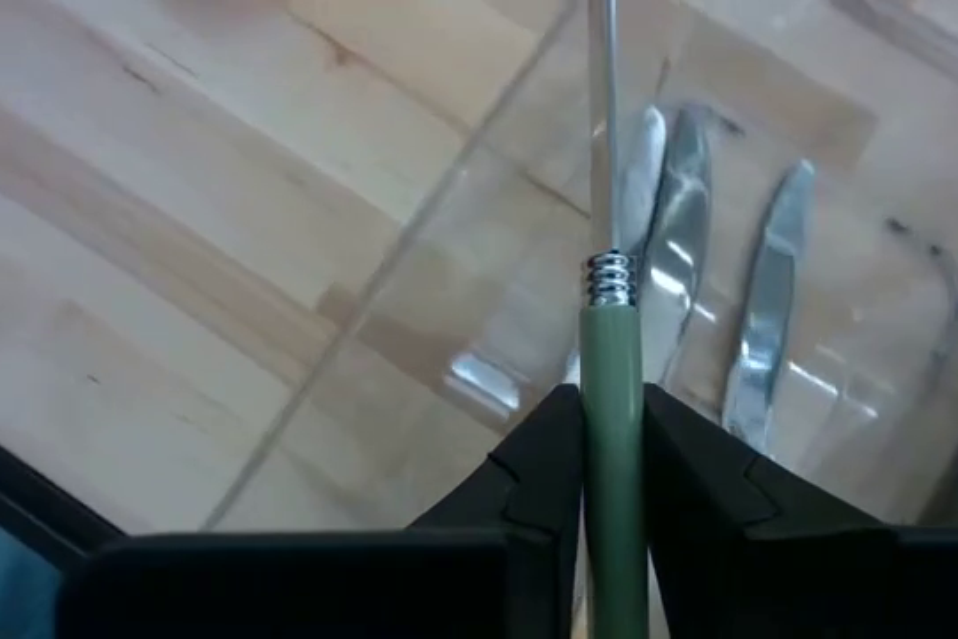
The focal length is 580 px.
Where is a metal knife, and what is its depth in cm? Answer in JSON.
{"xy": [753, 375], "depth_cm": 20.8}
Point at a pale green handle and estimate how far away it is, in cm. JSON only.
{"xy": [611, 322], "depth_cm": 9.3}
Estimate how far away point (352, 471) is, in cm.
20.2
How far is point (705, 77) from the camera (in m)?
0.220
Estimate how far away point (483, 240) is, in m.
0.212
